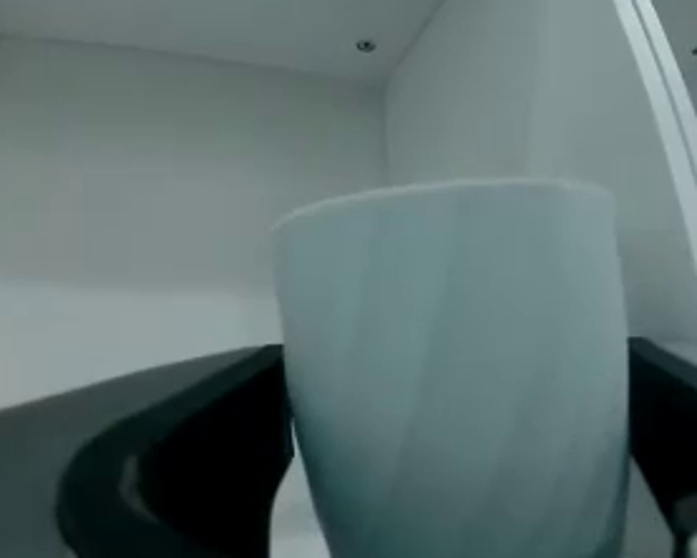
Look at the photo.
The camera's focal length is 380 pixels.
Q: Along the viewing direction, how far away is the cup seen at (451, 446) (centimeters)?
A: 7.2
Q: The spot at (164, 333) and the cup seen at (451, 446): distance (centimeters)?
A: 24.4
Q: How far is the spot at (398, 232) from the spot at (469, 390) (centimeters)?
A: 3.2
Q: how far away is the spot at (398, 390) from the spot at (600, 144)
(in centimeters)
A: 10.3
